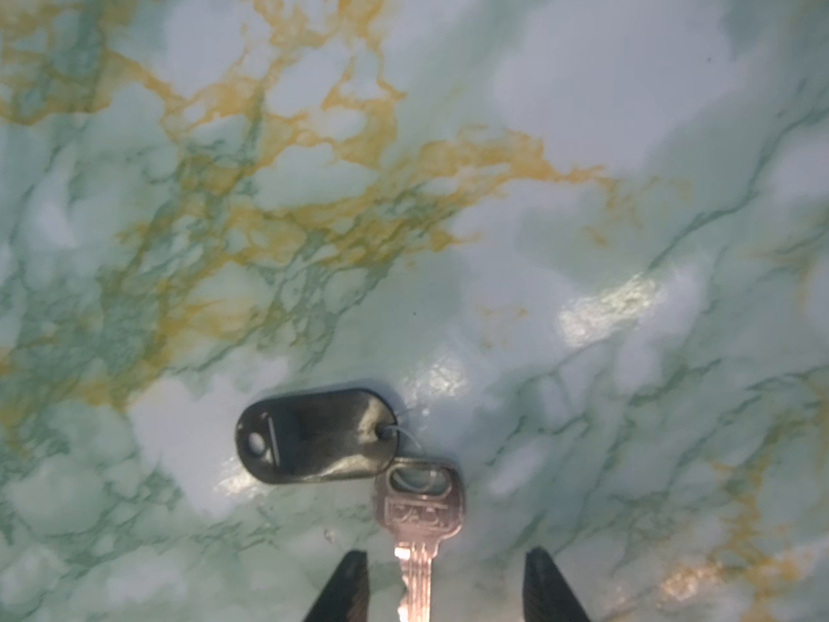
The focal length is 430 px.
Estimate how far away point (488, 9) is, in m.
0.099
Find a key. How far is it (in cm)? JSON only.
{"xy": [419, 492], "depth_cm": 11.3}
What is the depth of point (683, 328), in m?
0.099
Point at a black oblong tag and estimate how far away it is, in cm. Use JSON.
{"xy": [317, 436], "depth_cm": 11.3}
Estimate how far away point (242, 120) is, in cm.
11.1
